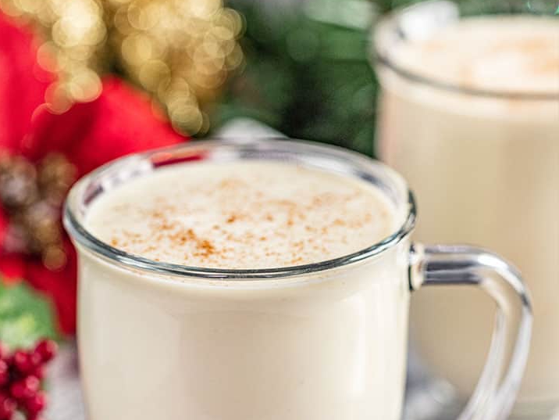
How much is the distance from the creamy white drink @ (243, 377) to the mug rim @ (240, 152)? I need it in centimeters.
roughly 8.8 centimetres
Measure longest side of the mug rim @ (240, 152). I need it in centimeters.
roughly 9.0 centimetres
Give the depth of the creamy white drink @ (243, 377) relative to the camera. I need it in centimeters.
roughly 48.0 centimetres
